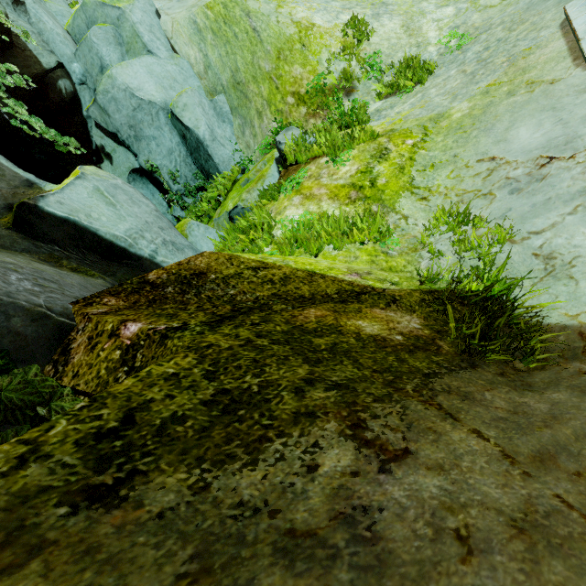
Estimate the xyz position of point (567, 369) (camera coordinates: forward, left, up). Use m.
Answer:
(1.95, -1.82, -0.51)

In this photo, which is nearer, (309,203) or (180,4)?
(309,203)

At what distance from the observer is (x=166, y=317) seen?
1.72 m

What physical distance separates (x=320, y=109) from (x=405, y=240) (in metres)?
6.33

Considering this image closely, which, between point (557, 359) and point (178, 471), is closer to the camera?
point (178, 471)

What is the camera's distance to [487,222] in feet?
11.6

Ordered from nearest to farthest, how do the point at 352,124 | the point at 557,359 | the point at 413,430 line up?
the point at 413,430 < the point at 557,359 < the point at 352,124

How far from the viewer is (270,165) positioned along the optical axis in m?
6.86

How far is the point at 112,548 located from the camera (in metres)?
0.74

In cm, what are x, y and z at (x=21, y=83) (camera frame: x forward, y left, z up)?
(571, 529, 408)

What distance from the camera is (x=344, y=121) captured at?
6.97 metres

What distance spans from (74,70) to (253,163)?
5.97 m

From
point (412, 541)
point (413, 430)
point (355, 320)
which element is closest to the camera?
point (412, 541)

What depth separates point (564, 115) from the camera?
12.2 feet

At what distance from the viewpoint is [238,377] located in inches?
49.6

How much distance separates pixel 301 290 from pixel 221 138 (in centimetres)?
890

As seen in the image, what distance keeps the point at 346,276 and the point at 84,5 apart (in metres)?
12.3

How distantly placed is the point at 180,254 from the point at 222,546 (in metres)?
4.09

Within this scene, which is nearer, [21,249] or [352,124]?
[21,249]

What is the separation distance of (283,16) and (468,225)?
30.1 feet

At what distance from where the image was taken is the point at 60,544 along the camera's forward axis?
74 centimetres

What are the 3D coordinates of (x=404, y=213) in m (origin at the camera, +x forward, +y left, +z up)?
(4.38, -1.66, 1.18)

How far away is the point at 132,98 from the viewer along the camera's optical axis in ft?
28.5
